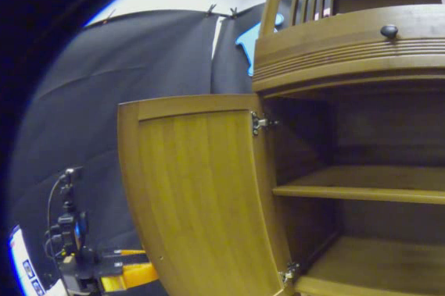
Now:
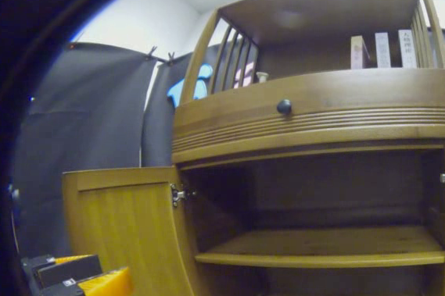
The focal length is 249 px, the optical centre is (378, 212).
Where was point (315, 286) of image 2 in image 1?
[394, 231]
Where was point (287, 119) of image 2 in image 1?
[391, 43]
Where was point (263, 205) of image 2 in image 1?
[348, 144]
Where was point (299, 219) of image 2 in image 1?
[387, 159]
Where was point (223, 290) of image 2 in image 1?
[297, 229]
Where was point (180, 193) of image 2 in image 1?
[261, 121]
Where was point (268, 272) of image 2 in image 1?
[346, 214]
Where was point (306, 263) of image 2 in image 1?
[404, 197]
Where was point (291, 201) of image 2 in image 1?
[378, 140]
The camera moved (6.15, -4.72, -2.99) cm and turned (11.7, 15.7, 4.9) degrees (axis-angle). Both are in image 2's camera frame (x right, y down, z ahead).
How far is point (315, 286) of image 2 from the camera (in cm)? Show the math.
In image 1: (394, 231)
Lens distortion: too large to triangulate
Depth by eye ≈ 80.8 cm
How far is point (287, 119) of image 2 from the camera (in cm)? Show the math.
In image 1: (391, 43)
Lens distortion: too large to triangulate
Depth by eye ≈ 36.9 cm
